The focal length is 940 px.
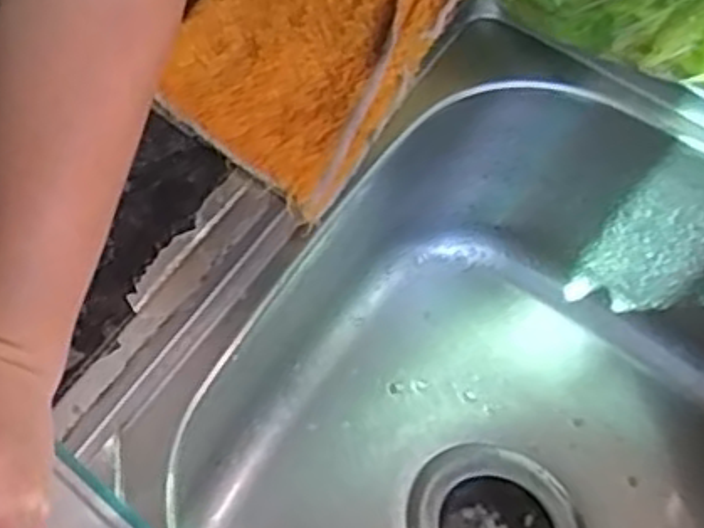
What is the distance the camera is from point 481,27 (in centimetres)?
61.9

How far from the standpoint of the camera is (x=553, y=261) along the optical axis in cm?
72.1

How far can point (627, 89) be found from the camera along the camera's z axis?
0.614 m

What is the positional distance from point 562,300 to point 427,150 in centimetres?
15.3

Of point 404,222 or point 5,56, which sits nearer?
point 5,56

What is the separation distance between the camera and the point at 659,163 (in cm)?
62.9

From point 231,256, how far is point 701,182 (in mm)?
313

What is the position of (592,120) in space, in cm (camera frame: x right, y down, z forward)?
(14.5, -9.2, 62.8)

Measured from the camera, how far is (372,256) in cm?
69.5

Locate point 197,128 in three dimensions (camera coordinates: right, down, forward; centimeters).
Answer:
(-8.3, -7.3, 49.6)

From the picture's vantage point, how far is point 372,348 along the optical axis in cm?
68.7

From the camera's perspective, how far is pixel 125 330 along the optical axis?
439mm

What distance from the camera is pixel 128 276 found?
455mm

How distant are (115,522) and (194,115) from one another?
0.705 ft

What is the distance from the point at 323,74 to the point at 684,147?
0.749 ft

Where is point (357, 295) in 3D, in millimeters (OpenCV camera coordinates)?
(0, 21, 691)

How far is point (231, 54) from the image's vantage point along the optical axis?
52.2 centimetres

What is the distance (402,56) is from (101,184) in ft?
0.768

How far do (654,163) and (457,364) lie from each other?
18.6cm
